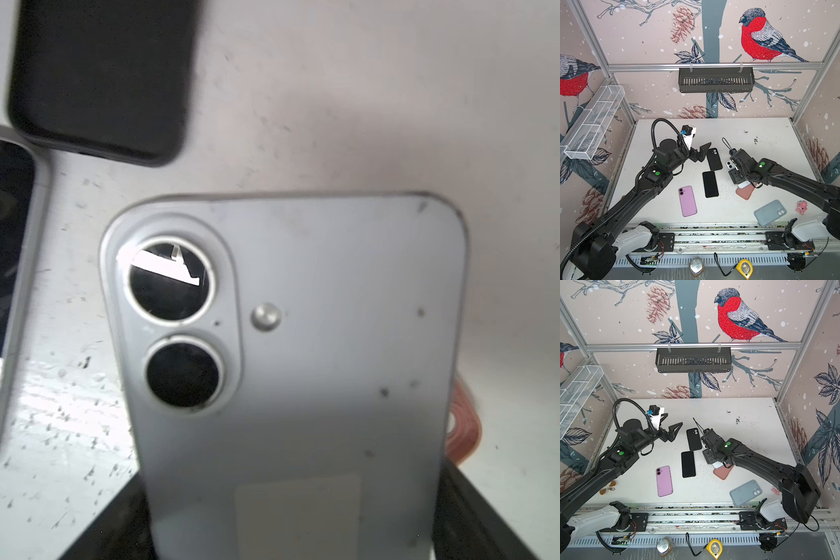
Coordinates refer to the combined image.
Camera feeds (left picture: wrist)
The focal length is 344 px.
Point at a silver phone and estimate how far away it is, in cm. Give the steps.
Pixel: (288, 373)
Endpoints: (123, 390), (452, 390)
Size in the image = 452 - 123 = 329 px
True size ≈ 6.5 cm
Distance = focal length · true size / size in the image = 344 · 6.5 / 329 = 6.8 cm
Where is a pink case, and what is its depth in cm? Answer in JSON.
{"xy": [465, 427], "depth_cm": 19.0}
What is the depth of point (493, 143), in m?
0.191
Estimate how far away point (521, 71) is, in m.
0.192
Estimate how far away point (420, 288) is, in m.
0.065
